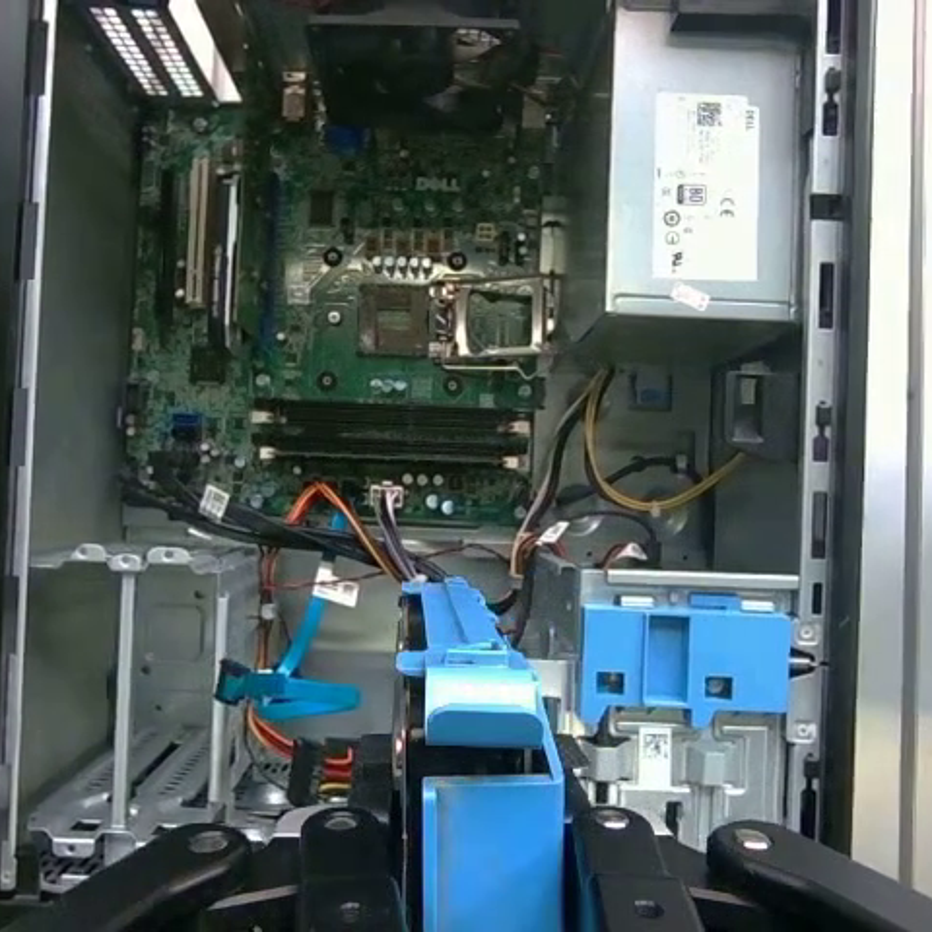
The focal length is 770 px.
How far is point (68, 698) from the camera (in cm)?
39.4
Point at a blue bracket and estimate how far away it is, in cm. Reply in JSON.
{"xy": [484, 703], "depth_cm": 12.3}
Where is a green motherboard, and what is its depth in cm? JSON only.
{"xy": [342, 290], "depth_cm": 46.0}
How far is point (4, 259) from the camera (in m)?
0.305
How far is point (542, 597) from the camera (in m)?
0.368
